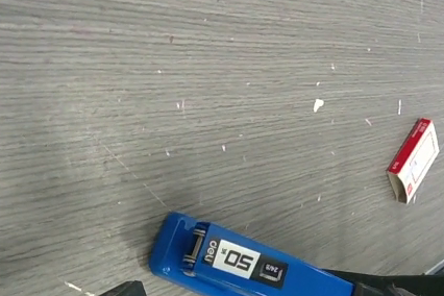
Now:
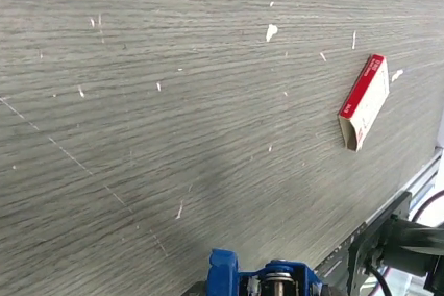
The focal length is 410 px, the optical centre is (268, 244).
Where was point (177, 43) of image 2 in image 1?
[239, 116]
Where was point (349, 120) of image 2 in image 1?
[397, 175]
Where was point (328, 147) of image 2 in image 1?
[378, 199]
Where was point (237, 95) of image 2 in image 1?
[288, 154]
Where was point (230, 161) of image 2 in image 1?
[282, 206]
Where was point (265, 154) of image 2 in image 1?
[314, 203]
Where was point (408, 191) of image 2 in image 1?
out of view
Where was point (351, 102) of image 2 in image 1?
[399, 160]
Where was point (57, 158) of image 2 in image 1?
[147, 198]
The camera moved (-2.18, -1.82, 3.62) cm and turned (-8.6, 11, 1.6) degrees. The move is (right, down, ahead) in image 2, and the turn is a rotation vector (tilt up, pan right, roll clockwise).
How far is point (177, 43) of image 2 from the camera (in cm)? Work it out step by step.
In image 1: (239, 116)
Lens distortion: small
With the camera's turn undone = (239, 116) rotated by (8.6, -11, -1.6) degrees = (148, 41)
Shift in x = 148 - 177 = -29 px
Pixels from centre = 148 - 268 = -120 px
Depth = (focal length · move right - pixels from centre · move ahead) / shift = (410 · (-2.18) - (-120) · 3.62) / (-29) = (-893.8 - (-434.4)) / (-29) = -459.4 / (-29) = 15.8 cm
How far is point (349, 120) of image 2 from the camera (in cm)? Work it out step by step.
In image 1: (397, 175)
Lens distortion: small
With the camera's turn undone = (397, 175) rotated by (8.6, -11, -1.6) degrees = (315, 111)
Shift in x = 315 - 349 = -34 px
Pixels from centre = 315 - 268 = 47 px
Depth = (focal length · move right - pixels from centre · move ahead) / shift = (410 · (-2.18) - 47 · 3.62) / (-34) = (-893.8 - 170.14) / (-34) = -1063.94 / (-34) = 31.3 cm
